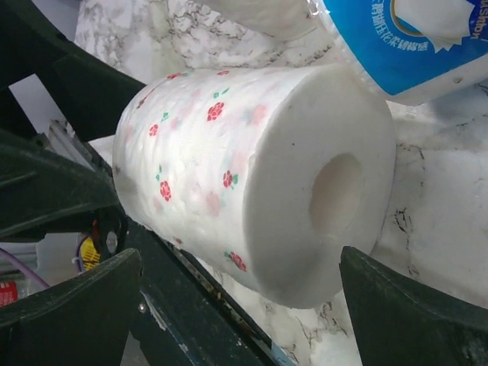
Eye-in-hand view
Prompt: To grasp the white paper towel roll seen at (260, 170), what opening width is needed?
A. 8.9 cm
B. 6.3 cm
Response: A.

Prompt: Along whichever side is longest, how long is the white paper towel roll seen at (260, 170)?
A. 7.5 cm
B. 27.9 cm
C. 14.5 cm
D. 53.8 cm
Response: C.

